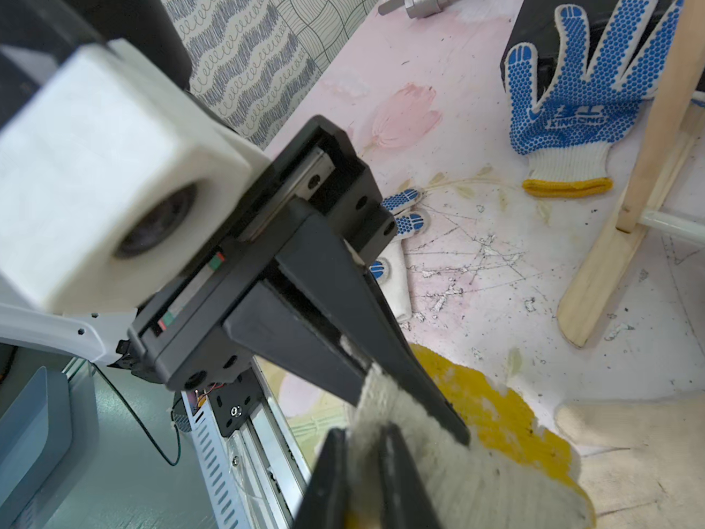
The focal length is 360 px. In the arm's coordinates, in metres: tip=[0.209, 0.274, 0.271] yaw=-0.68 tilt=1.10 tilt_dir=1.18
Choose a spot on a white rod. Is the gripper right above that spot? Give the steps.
White rod: at (696, 231)
Where the gripper would land: (359, 447)
Error right in the picture ≈ 0.162 m
Error up in the picture ≈ 0.143 m
Picture right, in the arm's axes = (cos(yaw), sin(yaw)) = (cos(-0.68), sin(-0.68)) = (0.778, -0.629)
Picture up, in the arm's axes = (-sin(yaw), cos(yaw)) = (0.629, 0.778)
Move = error right × picture right + error up × picture up = 0.162 × (0.778, -0.629) + 0.143 × (0.629, 0.778) = (0.216, 0.009) m
New position = tip + move = (0.209, 0.274) + (0.216, 0.009) = (0.425, 0.283) m
Length of the move = √(0.216² + 0.009²) = 0.216 m
Lined up (within 0.02 m)? 0.216 ≥ 0.02, so no
